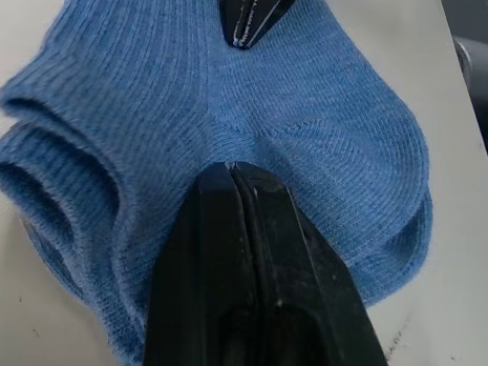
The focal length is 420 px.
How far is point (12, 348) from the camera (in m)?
0.08
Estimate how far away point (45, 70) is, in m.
0.07
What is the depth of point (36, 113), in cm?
6.7
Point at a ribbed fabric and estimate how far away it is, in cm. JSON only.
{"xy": [134, 96], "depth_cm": 8.8}
